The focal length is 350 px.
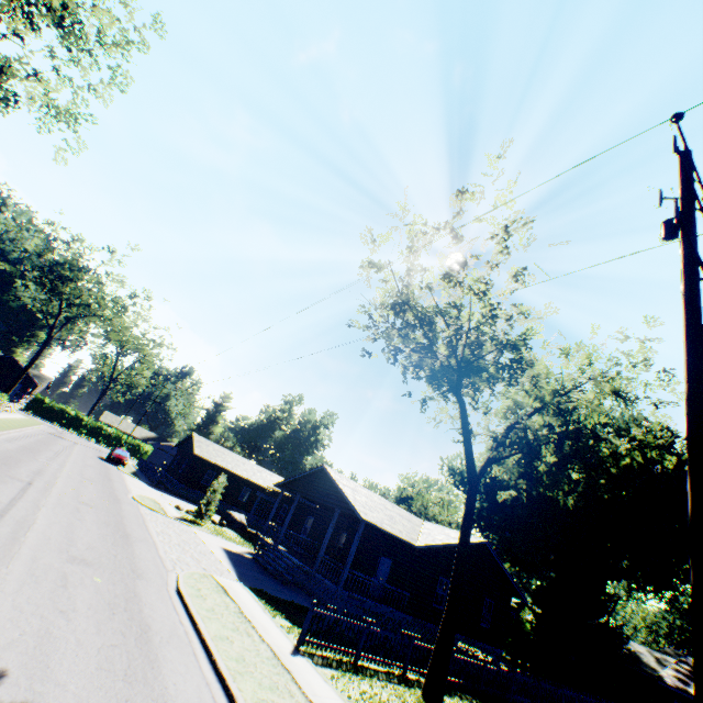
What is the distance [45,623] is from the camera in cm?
643

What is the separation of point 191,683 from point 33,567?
483 centimetres

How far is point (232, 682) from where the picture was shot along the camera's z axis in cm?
711

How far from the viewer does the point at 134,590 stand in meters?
9.56

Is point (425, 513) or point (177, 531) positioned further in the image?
point (425, 513)

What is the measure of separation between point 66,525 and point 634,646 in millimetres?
52552

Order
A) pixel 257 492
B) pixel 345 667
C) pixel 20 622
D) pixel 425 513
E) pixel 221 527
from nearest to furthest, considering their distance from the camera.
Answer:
pixel 20 622
pixel 345 667
pixel 221 527
pixel 257 492
pixel 425 513

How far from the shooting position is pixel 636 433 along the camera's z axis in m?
17.2

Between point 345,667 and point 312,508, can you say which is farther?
point 312,508

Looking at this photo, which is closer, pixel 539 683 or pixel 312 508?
pixel 539 683

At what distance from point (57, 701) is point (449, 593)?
1195cm

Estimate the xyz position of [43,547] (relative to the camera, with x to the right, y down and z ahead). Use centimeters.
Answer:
(-835, 532, 953)

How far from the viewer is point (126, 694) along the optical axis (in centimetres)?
562

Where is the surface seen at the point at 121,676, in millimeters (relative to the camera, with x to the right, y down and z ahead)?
(-3918, 5526, 5984)

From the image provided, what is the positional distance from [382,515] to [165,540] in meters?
11.6

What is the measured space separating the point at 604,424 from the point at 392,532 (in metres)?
29.8

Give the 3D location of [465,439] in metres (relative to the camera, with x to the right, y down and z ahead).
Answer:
(5.22, 4.06, 16.14)

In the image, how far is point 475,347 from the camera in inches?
659

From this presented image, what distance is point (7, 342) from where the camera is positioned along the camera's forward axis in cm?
7912

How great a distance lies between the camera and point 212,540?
848 inches

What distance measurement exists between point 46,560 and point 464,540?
13.3 m

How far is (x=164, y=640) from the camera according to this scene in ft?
25.4

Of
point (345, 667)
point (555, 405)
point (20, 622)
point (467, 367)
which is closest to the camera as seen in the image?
point (20, 622)
